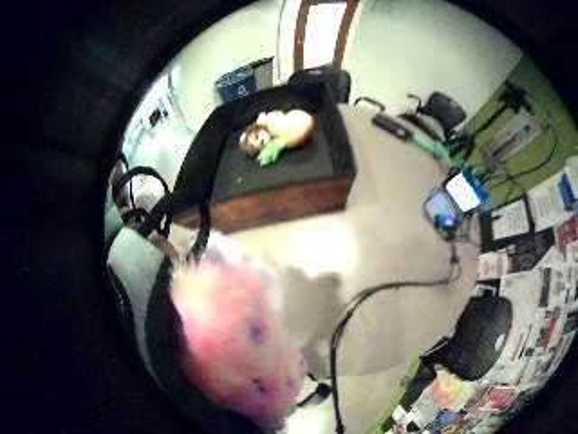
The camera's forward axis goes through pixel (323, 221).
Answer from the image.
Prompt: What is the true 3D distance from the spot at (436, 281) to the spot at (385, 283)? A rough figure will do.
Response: The distance is about 0.15 m.

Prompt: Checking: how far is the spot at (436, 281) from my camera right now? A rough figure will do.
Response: Roughly 0.26 m.

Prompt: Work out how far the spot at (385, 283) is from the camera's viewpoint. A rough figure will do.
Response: About 0.26 m.

